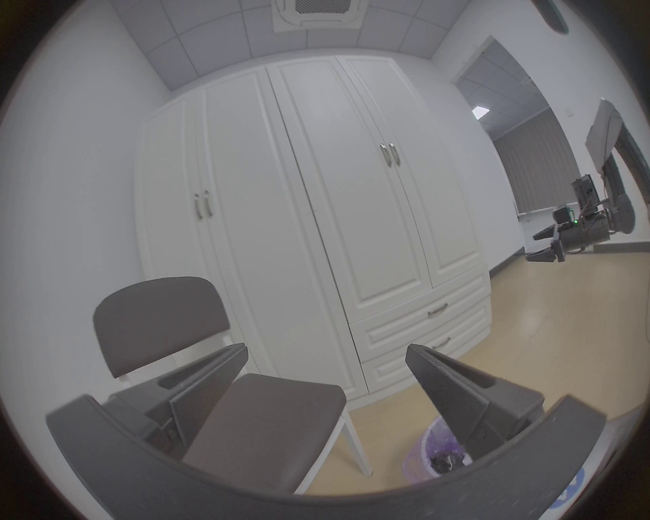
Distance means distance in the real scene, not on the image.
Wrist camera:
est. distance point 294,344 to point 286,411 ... 13.1 inches
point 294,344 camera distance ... 24.6 inches
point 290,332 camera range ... 24.6 inches
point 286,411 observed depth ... 11.6 inches
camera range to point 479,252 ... 28.2 inches
